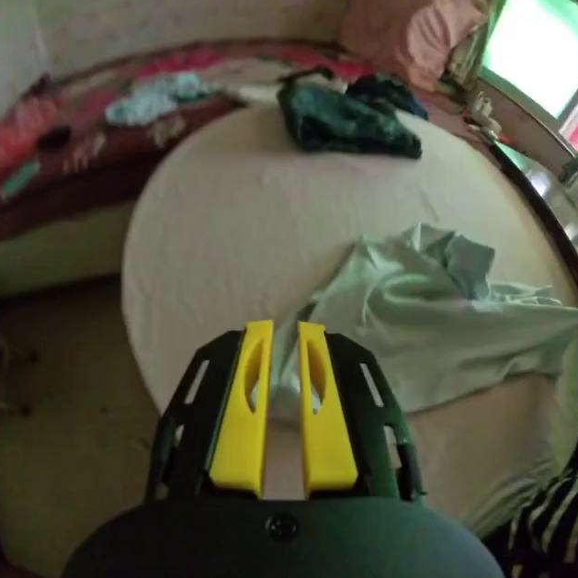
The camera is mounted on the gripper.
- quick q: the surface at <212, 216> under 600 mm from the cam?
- Yes
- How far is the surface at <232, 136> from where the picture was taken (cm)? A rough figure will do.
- 46 cm
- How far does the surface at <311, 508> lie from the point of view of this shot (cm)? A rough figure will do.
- 4 cm
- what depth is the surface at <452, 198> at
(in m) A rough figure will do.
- 0.46 m
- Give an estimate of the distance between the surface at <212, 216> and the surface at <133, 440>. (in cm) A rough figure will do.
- 96 cm
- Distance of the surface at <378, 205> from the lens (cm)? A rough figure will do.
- 40 cm
